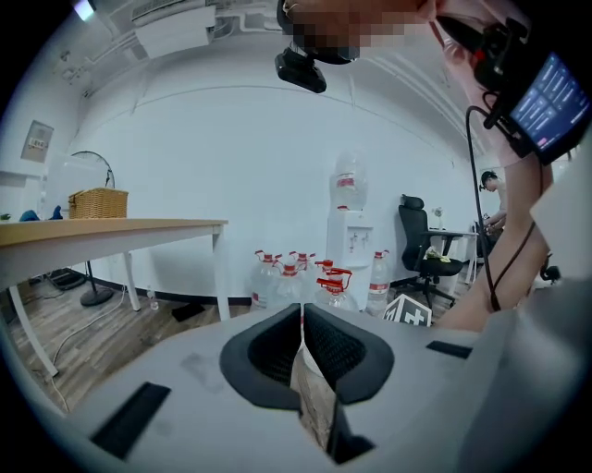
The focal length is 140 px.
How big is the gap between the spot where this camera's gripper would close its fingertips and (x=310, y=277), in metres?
0.690

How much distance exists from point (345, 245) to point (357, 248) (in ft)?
0.384

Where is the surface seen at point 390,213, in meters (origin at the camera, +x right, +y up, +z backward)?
(1.016, 0.246, -1.382)

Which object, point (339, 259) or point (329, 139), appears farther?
point (329, 139)

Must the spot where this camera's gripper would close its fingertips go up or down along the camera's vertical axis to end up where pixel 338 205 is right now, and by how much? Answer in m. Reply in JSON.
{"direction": "up", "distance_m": 0.303}

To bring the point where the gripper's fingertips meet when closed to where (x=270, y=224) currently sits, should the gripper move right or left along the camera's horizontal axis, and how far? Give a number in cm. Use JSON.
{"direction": "left", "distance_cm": 23.9}

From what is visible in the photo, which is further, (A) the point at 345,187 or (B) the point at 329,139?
(B) the point at 329,139

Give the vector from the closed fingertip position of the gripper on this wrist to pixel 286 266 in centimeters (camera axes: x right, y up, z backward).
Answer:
(-7.7, -11.3, -63.7)

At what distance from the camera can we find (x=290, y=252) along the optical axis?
112.9 cm

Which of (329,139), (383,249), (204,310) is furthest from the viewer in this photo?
(383,249)

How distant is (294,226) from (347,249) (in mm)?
462

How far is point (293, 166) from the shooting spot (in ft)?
3.651

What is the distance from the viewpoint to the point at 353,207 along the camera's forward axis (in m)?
1.054

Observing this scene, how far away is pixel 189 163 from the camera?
3.011 ft

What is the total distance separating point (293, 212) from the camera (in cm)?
114.8

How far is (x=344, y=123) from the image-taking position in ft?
3.853

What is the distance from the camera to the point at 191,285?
101.2 cm

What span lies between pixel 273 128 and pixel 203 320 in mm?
1673

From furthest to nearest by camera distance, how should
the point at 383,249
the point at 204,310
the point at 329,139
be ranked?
the point at 383,249 > the point at 329,139 > the point at 204,310

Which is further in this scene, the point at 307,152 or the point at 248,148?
the point at 307,152

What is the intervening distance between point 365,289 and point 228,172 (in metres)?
1.477

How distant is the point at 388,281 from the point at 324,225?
2.591ft

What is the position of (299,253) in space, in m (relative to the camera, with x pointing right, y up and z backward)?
(0.001, -0.137, -1.079)

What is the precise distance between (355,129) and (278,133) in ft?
2.680

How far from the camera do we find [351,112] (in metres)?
1.178

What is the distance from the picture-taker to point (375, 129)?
1.258 m

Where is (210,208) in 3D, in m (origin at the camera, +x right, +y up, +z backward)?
(-0.709, 0.222, -1.001)
